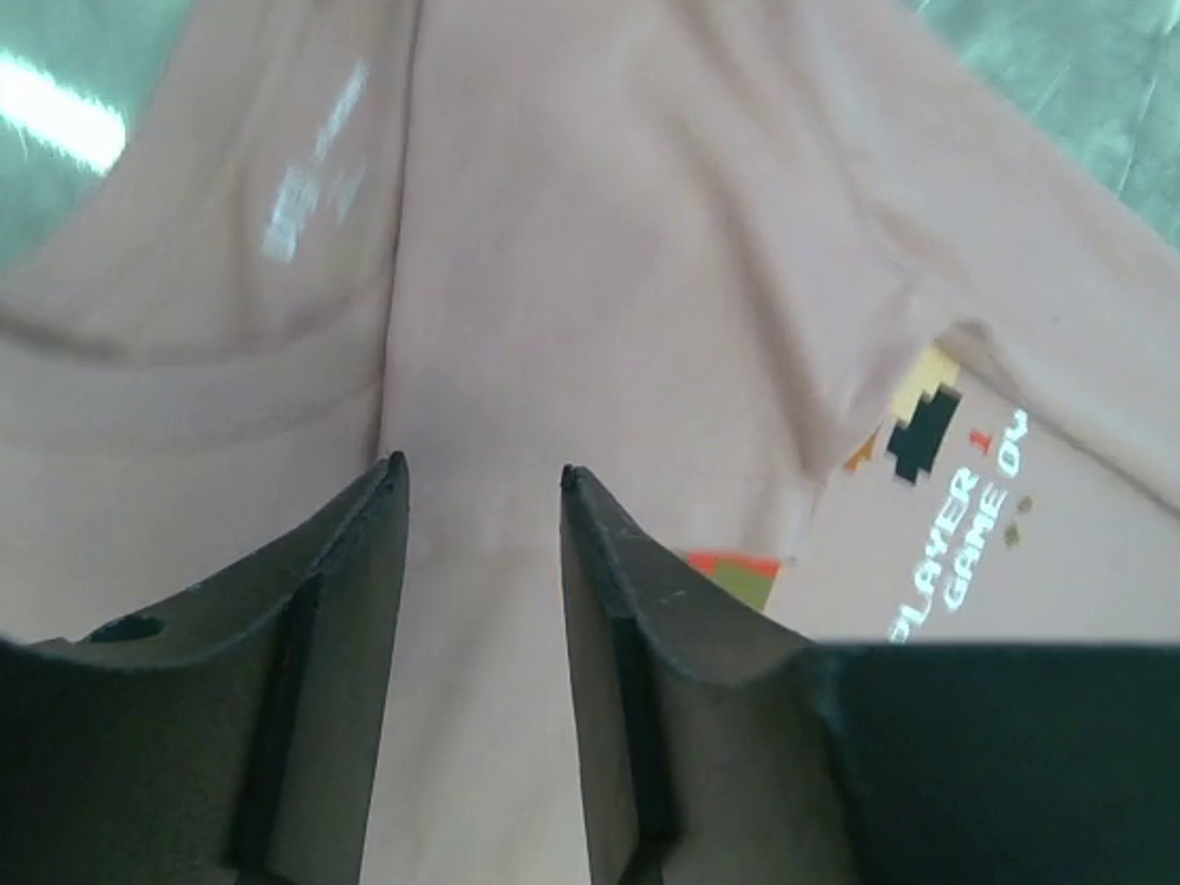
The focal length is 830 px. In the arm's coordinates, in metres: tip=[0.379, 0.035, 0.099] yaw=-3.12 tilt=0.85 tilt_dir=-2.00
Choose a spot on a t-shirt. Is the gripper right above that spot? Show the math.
T-shirt: pixel (738, 259)
Going straight down, the gripper lands at: (352, 405)
Error right in the image ≈ 0.122 m
Error up in the image ≈ 0.040 m
Image right, in the arm's axes = (cos(yaw), sin(yaw)) = (cos(-3.12), sin(-3.12)) = (-1.000, -0.022)
Image up, in the arm's axes = (-sin(yaw), cos(yaw)) = (0.022, -1.000)
Move = error right × image right + error up × image up = 0.122 × (-1.000, -0.022) + 0.040 × (0.022, -1.000) = (-0.121, -0.043) m
New position = tip + move = (0.379, 0.035) + (-0.121, -0.043) = (0.258, -0.008) m
Length of the move = √((-0.121)² + (-0.043)²) = 0.128 m
Lined up (within 0.02 m)? 0.128 ≥ 0.02, so no
